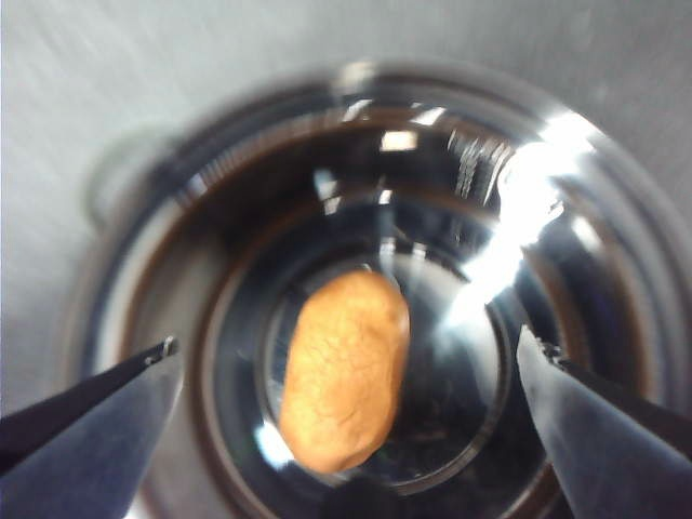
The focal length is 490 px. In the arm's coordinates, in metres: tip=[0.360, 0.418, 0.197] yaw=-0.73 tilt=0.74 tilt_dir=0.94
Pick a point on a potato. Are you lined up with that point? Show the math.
Potato: at (346, 371)
Where the gripper would land if it went straight down: (366, 382)
Gap right in the image: about -0.009 m
Gap up in the image: about 0.004 m
Image right, in the arm's axes = (cos(yaw), sin(yaw)) = (cos(-0.73), sin(-0.73)) = (0.745, -0.667)
Image up, in the arm's axes = (-sin(yaw), cos(yaw)) = (0.667, 0.745)
Move = gap right * image right + gap up * image up = -0.009 * (0.745, -0.667) + 0.004 * (0.667, 0.745) = (-0.004, 0.009) m
Goal = tip + move = (0.360, 0.418) + (-0.004, 0.009) = (0.356, 0.427) m
Distance to move = sqrt((-0.004)^2 + 0.009^2) = 0.010 m
Lined up (within 0.02 m)? 0.010 < 0.02, so yes
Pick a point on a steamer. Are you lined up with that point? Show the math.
Steamer: at (454, 378)
Where the gripper would land if it went straight down: (366, 382)
Gap right in the image: about 0.044 m
Gap up in the image: about 0.011 m
Image right, in the arm's axes = (cos(yaw), sin(yaw)) = (cos(-0.73), sin(-0.73)) = (0.745, -0.667)
Image up, in the arm's axes = (-sin(yaw), cos(yaw)) = (0.667, 0.745)
Move = gap right * image right + gap up * image up = 0.044 * (0.745, -0.667) + 0.011 * (0.667, 0.745) = (0.040, -0.021) m
Goal = tip + move = (0.360, 0.418) + (0.040, -0.021) = (0.400, 0.397) m
Distance to move = sqrt(0.040^2 + (-0.021)^2) = 0.045 m
Lined up (within 0.02 m)? 0.045 >= 0.02, so no
